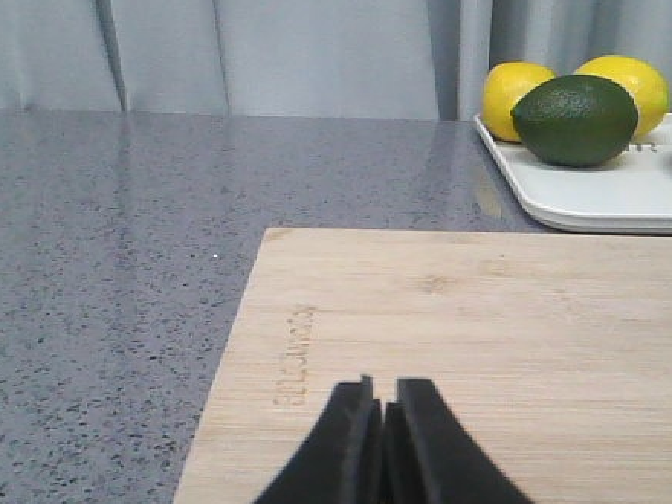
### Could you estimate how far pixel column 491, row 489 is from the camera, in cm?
8.3 cm

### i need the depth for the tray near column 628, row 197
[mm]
473 mm

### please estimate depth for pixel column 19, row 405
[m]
0.269 m

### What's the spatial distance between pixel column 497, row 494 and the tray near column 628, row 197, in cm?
43.0 cm

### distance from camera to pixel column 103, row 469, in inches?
9.3 in

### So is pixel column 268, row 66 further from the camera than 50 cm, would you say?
yes

